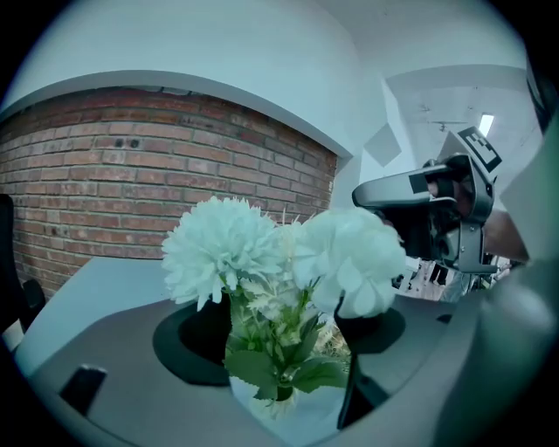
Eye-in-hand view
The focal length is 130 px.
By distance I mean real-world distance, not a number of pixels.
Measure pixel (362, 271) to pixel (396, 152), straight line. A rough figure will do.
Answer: 118 centimeters
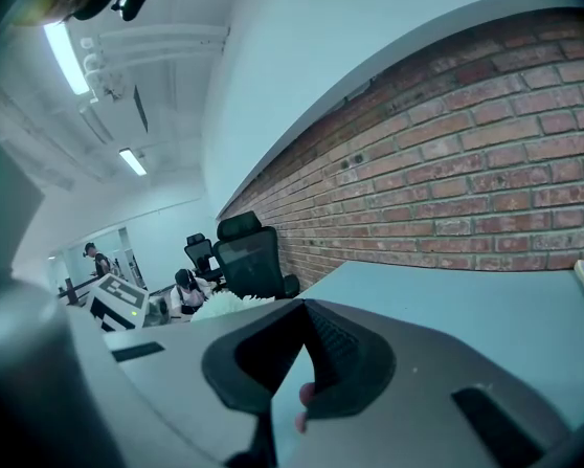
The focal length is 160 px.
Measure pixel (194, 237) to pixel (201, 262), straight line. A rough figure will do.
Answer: 49 centimeters
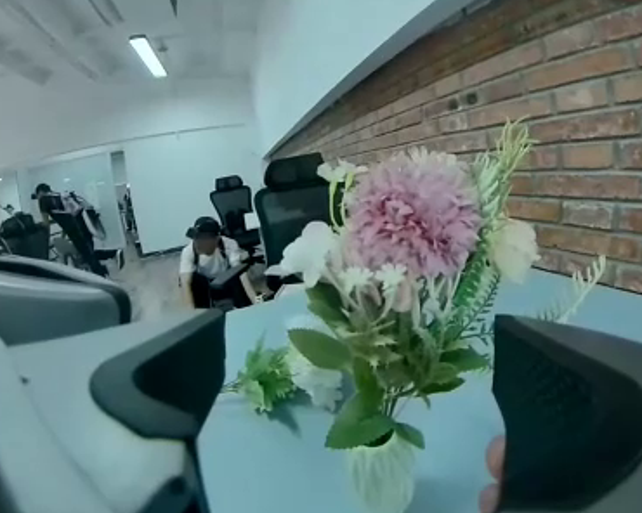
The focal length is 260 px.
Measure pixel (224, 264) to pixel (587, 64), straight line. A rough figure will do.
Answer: 222 centimeters
